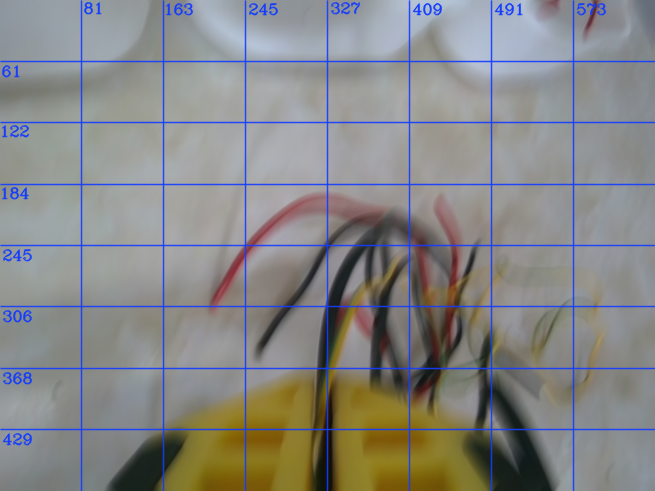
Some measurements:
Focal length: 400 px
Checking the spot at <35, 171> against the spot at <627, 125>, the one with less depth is the spot at <35, 171>.
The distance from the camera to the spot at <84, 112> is 6 inches.
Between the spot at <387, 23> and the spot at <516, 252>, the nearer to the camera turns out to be the spot at <387, 23>.
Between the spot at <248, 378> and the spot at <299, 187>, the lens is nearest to the spot at <248, 378>.
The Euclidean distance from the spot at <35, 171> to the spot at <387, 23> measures 7 inches.
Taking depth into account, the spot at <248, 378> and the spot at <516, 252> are 8 inches apart.
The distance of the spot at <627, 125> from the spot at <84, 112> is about 19 inches.
